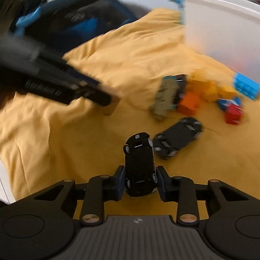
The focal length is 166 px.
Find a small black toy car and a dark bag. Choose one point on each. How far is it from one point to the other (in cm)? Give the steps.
Small black toy car: at (140, 163), depth ≈ 13.5 cm
Dark bag: at (89, 19), depth ≈ 63.0 cm
Offset in the image plane ≈ 61.0 cm
Depth offset = 63.0 − 13.5 = 49.5 cm
Total distance = √(offset in the image plane² + depth offset²) = √(61.0² + 49.5²) = 78.6 cm
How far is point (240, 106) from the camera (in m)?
0.221
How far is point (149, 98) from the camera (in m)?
0.252
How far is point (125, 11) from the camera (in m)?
0.712
